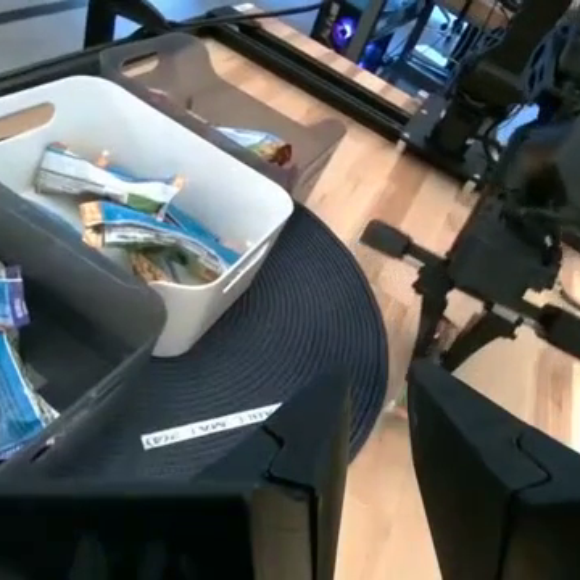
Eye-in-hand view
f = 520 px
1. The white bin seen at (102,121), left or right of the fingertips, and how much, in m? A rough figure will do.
Approximately 0.19 meters to the left.
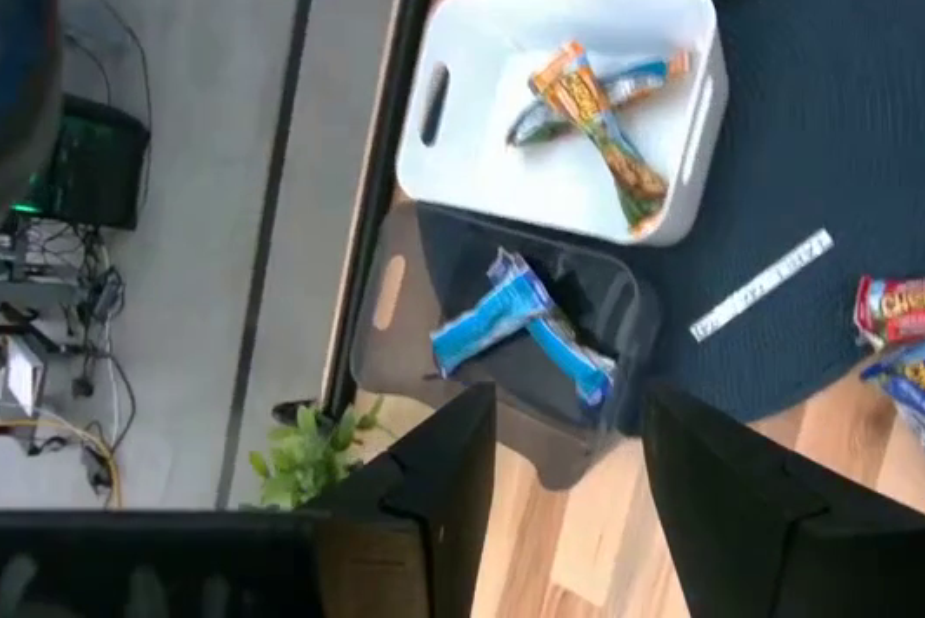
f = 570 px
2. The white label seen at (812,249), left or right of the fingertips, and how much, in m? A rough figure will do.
Approximately 0.16 meters to the right.
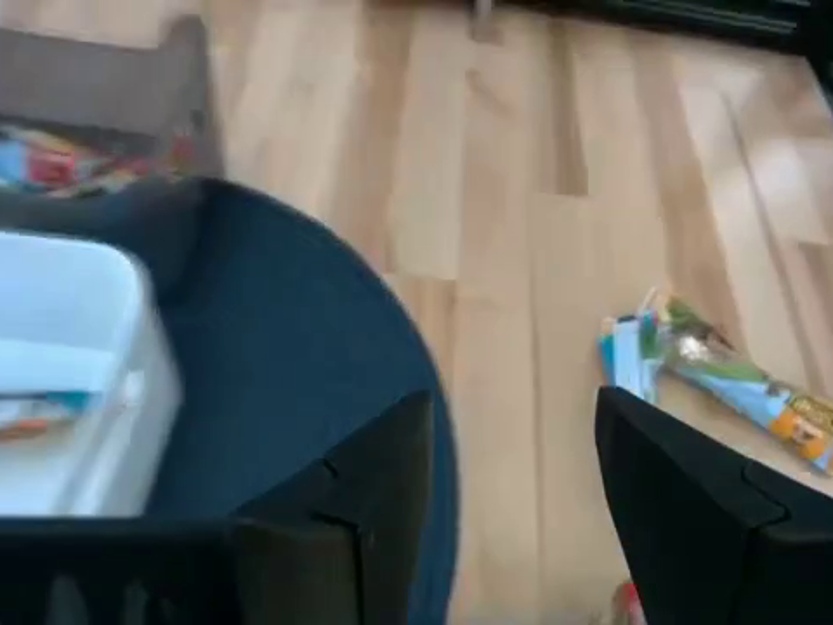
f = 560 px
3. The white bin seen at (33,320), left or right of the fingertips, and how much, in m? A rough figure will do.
Approximately 0.20 meters to the left.
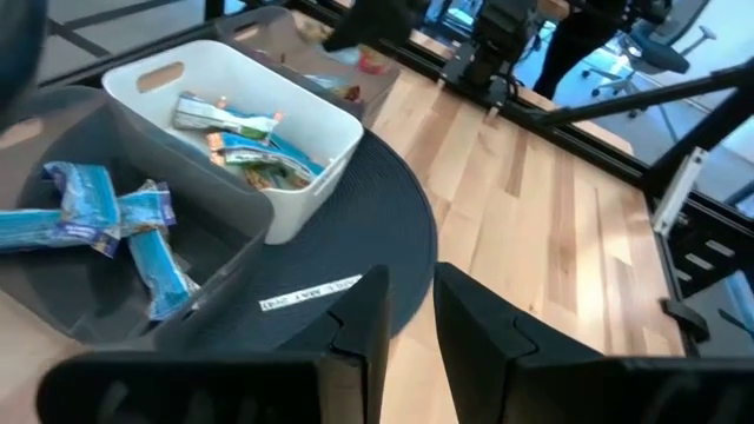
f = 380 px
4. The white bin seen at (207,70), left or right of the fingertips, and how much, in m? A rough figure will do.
Approximately 0.19 meters to the left.
